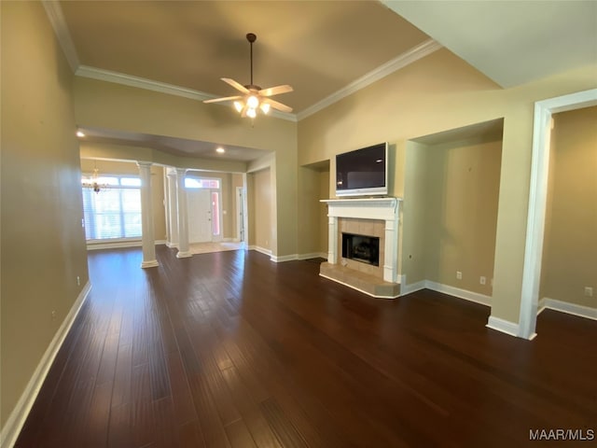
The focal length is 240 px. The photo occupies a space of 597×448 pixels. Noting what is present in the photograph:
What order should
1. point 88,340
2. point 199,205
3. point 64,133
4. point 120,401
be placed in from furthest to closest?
point 199,205
point 64,133
point 88,340
point 120,401

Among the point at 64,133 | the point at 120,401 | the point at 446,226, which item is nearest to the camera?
the point at 120,401

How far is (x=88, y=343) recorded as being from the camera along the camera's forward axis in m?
2.43

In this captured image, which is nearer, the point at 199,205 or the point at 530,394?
the point at 530,394

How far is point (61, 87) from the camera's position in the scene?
9.59 feet

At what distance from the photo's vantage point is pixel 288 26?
2.81m

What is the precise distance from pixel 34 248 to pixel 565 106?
4742mm

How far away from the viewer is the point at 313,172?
20.3 feet

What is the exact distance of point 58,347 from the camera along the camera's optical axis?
2334mm

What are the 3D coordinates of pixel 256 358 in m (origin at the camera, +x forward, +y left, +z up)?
(2.17, 0.37, -1.22)

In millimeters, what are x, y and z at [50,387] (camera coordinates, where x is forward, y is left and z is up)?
(1830, 1884, -1246)

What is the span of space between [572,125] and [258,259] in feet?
19.1

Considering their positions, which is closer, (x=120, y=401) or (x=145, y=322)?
(x=120, y=401)

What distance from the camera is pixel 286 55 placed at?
3.36m

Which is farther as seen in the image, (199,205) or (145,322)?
(199,205)

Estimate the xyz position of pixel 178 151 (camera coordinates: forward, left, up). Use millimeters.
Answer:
(5746, 2863, 1727)

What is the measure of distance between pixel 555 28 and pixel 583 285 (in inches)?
120

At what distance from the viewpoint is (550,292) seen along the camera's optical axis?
322 centimetres

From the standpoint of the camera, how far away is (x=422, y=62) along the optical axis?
128 inches

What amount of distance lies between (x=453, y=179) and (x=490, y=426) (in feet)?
10.1

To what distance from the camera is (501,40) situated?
174 centimetres

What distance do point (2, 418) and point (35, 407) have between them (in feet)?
1.18

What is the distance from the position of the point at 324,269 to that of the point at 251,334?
92.9 inches
